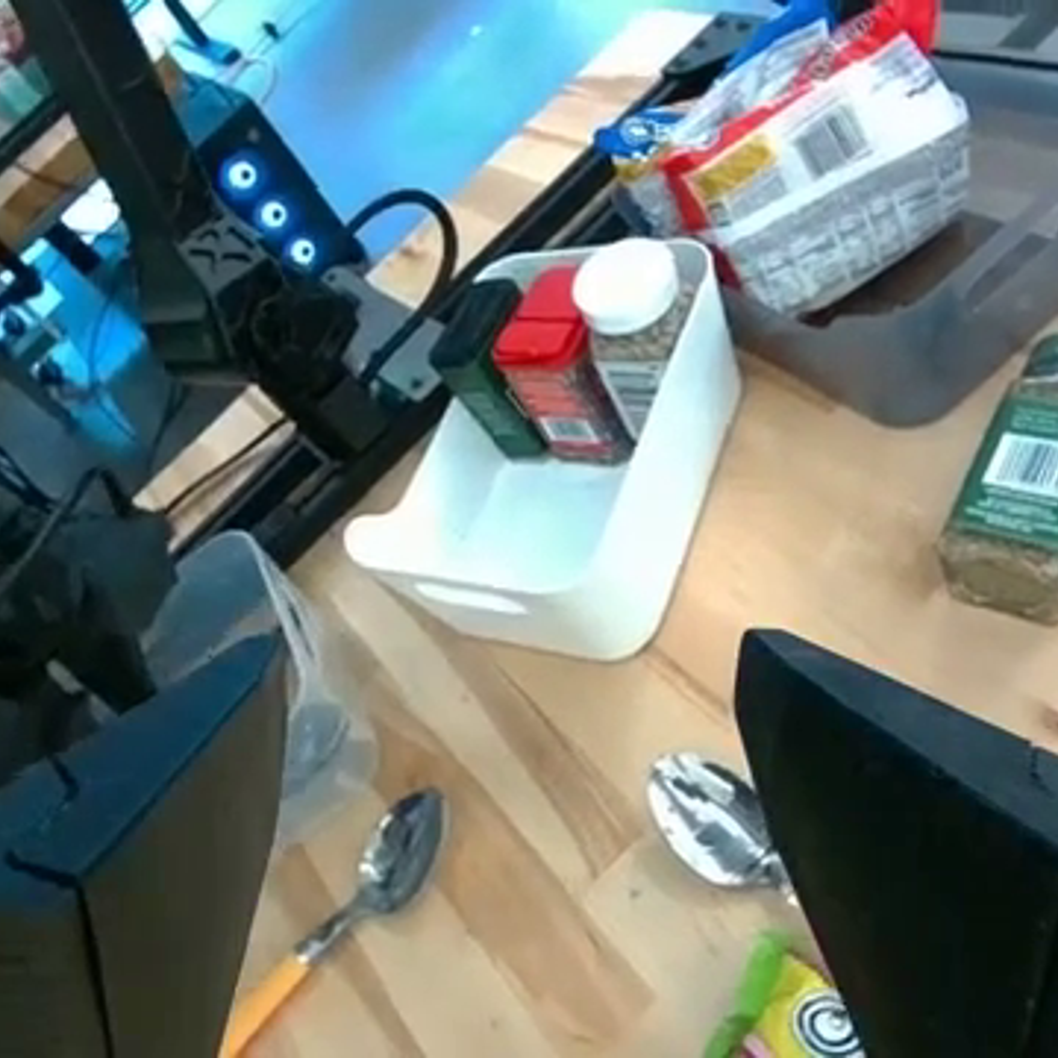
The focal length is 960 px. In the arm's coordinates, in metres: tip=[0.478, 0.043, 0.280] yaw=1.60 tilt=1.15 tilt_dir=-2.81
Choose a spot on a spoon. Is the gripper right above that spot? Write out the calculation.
Spoon: at (703, 803)
Going straight down, the gripper lands: below the picture
Gap right in the picture ≈ -0.061 m
Gap up in the picture ≈ 0.095 m
Picture right, in the arm's axes = (cos(yaw), sin(yaw)) = (cos(1.60), sin(1.60)) = (-0.029, 1.000)
Picture up, in the arm's axes = (-sin(yaw), cos(yaw)) = (-1.000, -0.029)
Move = gap right · picture right + gap up · picture up = -0.061 · (-0.029, 1.000) + 0.095 · (-1.000, -0.029) = (-0.093, -0.064) m
New position = tip + move = (0.478, 0.043) + (-0.093, -0.064) = (0.385, -0.021) m
Distance to move = √((-0.093)² + (-0.064)²) = 0.113 m
Lined up (within 0.02 m)? 0.113 ≥ 0.02, so no
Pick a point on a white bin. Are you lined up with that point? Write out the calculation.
White bin: at (527, 548)
Going straight down, the gripper lands: below the picture
Gap right in the picture ≈ -0.134 m
Gap up in the picture ≈ 0.255 m
Picture right, in the arm's axes = (cos(yaw), sin(yaw)) = (cos(1.60), sin(1.60)) = (-0.029, 1.000)
Picture up, in the arm's axes = (-sin(yaw), cos(yaw)) = (-1.000, -0.029)
Move = gap right · picture right + gap up · picture up = -0.134 · (-0.029, 1.000) + 0.255 · (-1.000, -0.029) = (-0.251, -0.141) m
New position = tip + move = (0.478, 0.043) + (-0.251, -0.141) = (0.227, -0.098) m
Distance to move = √((-0.251)² + (-0.141)²) = 0.288 m
Lined up (within 0.02 m)? 0.288 ≥ 0.02, so no
